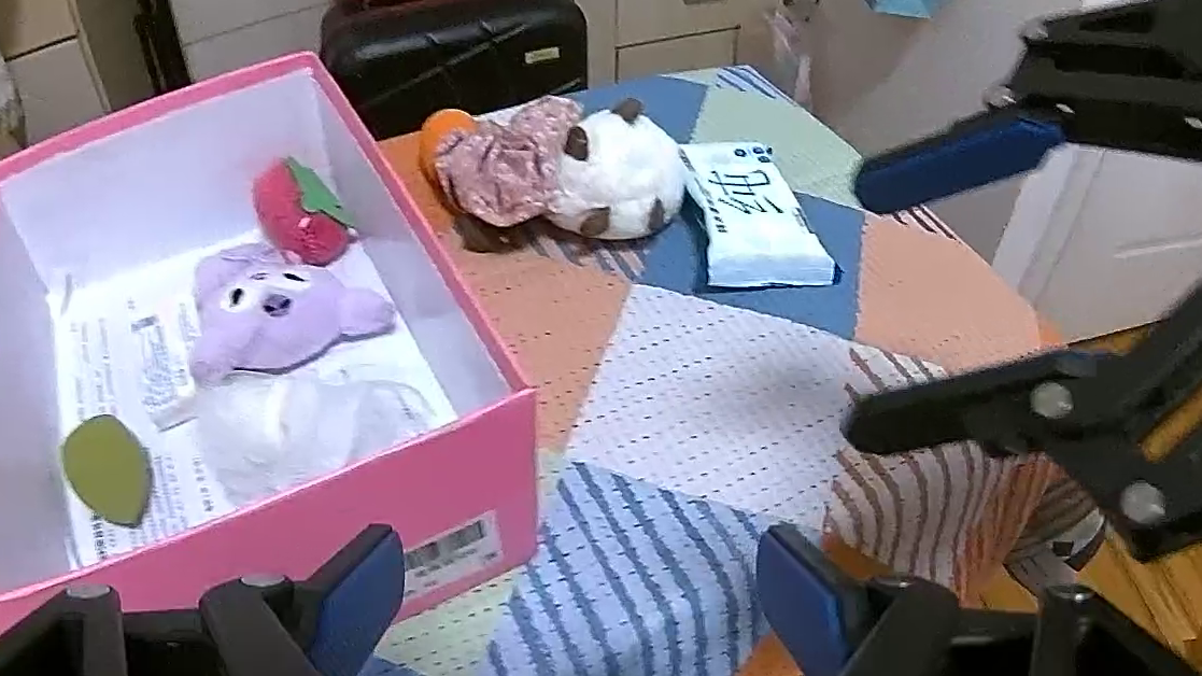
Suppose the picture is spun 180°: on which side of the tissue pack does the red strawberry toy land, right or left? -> right
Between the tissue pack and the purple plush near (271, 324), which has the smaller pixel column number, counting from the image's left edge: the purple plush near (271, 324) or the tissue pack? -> the purple plush
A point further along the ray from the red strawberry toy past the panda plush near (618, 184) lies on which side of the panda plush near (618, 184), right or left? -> right
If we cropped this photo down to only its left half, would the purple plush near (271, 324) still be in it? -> yes
